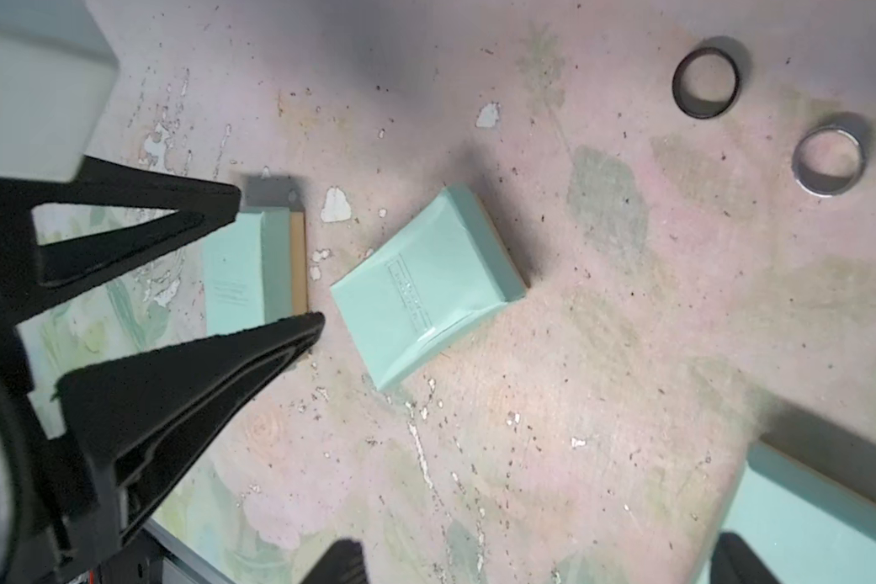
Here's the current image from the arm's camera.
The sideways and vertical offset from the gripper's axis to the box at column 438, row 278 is 3.6 cm left and 3.2 cm down.
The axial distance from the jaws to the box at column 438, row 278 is 14.0 cm.
